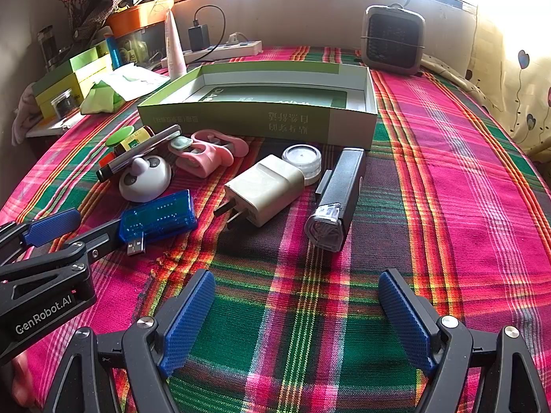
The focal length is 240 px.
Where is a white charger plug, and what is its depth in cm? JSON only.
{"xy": [266, 188], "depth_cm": 14.0}
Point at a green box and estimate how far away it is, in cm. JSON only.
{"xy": [233, 95], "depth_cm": 28.5}
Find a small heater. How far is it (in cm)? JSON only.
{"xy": [391, 31], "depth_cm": 32.6}
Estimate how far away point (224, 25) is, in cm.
57.0
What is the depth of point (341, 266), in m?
0.127
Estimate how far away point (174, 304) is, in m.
0.081
